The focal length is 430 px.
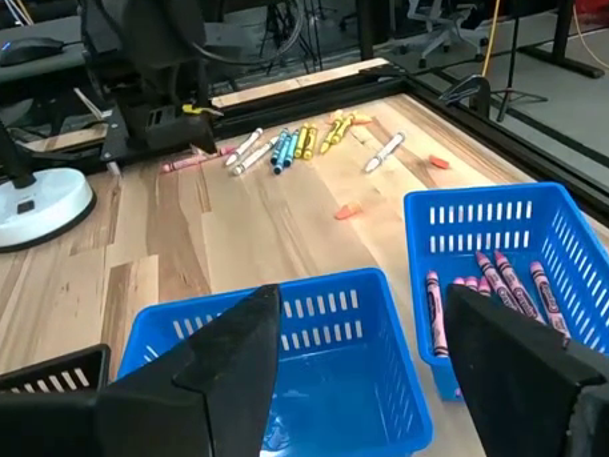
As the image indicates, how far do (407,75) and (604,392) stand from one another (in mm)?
632

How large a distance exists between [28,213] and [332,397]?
0.373 m

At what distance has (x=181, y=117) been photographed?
40.4 centimetres

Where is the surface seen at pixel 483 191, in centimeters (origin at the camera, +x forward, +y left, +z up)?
(30.9, -13.1, 2.7)

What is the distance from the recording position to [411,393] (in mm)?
200

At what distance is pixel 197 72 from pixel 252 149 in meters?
0.152

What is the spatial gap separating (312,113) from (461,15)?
2.993 meters

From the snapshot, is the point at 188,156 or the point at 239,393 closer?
the point at 239,393

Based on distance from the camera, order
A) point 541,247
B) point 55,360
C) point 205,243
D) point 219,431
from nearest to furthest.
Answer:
1. point 219,431
2. point 55,360
3. point 541,247
4. point 205,243

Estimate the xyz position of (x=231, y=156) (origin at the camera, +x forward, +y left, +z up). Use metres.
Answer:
(0.538, 0.089, 0.089)

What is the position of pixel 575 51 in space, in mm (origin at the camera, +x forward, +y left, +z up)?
(2854, -1869, 1226)

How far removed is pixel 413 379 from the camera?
0.200 meters

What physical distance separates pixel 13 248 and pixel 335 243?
1.084 ft

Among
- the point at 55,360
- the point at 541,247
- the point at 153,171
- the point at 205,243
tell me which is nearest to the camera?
the point at 55,360

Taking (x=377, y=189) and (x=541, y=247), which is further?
(x=377, y=189)

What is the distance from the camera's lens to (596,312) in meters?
0.247

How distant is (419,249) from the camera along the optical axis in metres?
0.323

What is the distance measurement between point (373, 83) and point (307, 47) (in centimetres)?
302.4

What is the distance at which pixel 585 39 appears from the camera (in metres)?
3.014

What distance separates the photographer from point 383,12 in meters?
3.308

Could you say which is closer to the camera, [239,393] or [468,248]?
[239,393]

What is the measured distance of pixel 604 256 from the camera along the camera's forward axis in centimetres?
23.6

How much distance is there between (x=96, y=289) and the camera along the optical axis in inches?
15.10
